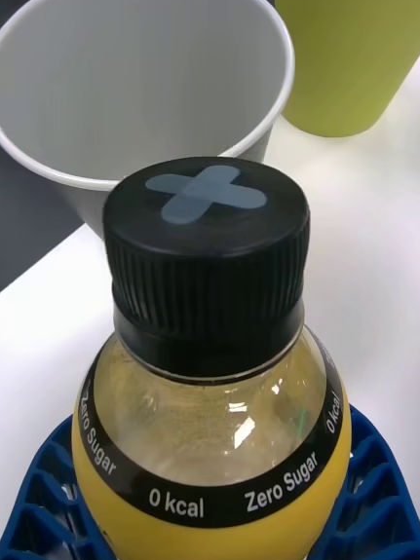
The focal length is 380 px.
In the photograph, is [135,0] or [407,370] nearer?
[135,0]

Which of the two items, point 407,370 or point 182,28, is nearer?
point 182,28

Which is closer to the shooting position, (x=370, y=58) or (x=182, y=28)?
(x=182, y=28)

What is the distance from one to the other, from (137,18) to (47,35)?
7.8 centimetres

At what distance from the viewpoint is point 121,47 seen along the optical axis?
1.100 ft

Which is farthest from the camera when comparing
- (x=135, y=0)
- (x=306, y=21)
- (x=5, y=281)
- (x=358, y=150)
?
(x=358, y=150)

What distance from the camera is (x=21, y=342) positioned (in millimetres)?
418

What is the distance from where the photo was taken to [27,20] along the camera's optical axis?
27.2 centimetres

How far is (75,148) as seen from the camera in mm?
358

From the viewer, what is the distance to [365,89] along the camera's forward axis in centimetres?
42.4

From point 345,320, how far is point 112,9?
36.5cm

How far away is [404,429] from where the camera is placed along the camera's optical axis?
370mm

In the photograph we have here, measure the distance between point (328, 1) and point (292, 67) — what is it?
0.158 metres

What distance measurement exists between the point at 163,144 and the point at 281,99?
0.747 ft

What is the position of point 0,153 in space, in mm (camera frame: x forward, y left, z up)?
(500, 275, 167)

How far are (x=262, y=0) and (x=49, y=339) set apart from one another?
0.372 meters

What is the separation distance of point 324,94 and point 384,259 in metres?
0.205

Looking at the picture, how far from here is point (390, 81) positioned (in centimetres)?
42.1

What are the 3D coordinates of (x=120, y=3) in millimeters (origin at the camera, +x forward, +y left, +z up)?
(307, 73, 227)

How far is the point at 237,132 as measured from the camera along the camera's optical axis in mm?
356

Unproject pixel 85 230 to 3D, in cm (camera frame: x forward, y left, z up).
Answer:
(46.4, 15.1, 6.0)

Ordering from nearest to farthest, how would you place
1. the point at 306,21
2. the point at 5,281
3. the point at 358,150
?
the point at 306,21
the point at 5,281
the point at 358,150

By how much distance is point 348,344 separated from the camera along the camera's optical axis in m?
0.402
